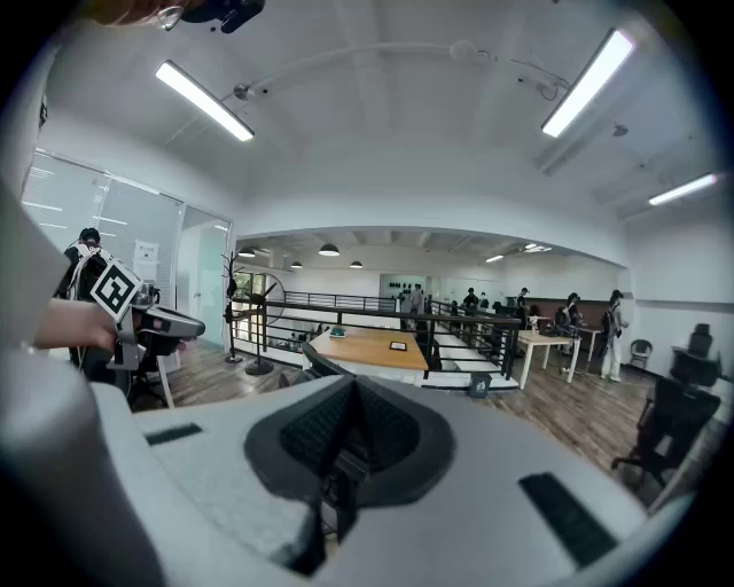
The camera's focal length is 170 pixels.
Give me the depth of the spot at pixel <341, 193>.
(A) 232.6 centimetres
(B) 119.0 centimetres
(A)
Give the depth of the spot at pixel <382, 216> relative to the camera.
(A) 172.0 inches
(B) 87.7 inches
(B)
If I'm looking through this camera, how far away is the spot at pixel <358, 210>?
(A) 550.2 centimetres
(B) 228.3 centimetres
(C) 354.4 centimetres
(B)
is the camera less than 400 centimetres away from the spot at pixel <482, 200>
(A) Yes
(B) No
(A)
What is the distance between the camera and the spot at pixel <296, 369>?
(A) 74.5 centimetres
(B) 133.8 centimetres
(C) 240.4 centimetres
(C)
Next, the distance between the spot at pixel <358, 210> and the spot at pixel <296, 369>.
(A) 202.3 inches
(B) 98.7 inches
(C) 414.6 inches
(B)
